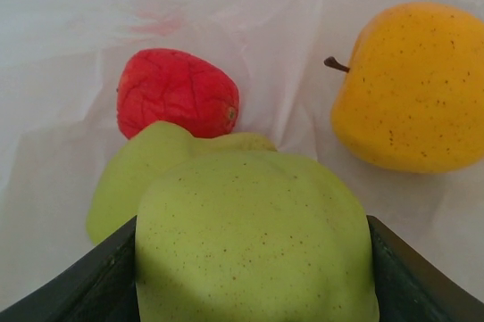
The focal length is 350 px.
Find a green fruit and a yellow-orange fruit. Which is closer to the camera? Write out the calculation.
Green fruit: at (254, 247), depth ≈ 7.4 cm
Yellow-orange fruit: at (425, 87), depth ≈ 13.3 cm
Comparison: 7.4 < 13.3
Closer: green fruit
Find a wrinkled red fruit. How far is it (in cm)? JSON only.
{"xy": [178, 93], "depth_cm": 15.9}
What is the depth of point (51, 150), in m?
0.229
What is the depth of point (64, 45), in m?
0.279
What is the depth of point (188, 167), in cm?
9.2
